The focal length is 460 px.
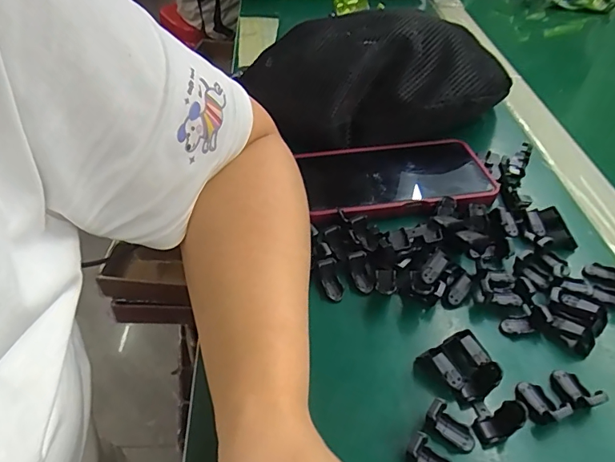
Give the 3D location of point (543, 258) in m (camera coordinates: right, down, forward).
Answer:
(0.169, 0.020, 0.340)

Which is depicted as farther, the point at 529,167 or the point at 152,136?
the point at 529,167

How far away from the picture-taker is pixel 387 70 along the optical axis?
1.356 ft

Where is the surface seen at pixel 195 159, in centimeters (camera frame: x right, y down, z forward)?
(-6.5, -4.2, 26.6)

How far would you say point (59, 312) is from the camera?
9.07 inches

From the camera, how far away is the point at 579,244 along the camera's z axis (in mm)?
352

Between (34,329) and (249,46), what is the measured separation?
515 mm

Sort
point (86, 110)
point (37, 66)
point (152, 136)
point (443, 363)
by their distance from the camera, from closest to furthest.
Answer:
point (37, 66) → point (86, 110) → point (152, 136) → point (443, 363)

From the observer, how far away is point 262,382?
0.204 metres

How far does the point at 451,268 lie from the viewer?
0.316 m

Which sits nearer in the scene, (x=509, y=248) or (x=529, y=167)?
(x=509, y=248)

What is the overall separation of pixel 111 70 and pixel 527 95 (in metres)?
0.460

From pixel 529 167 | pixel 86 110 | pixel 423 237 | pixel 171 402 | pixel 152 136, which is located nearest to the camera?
pixel 86 110

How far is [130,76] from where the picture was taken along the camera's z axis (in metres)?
0.216

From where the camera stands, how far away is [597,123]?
89.6 centimetres

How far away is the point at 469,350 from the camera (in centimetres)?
27.6

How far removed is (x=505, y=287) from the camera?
0.317 meters

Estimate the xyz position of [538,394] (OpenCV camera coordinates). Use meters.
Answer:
(0.130, 0.092, 0.267)

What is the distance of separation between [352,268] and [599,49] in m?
0.712

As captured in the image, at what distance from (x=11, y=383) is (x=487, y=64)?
444 mm

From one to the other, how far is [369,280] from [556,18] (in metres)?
0.636

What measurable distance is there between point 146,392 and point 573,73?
105.8cm

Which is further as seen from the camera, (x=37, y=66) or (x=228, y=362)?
(x=228, y=362)
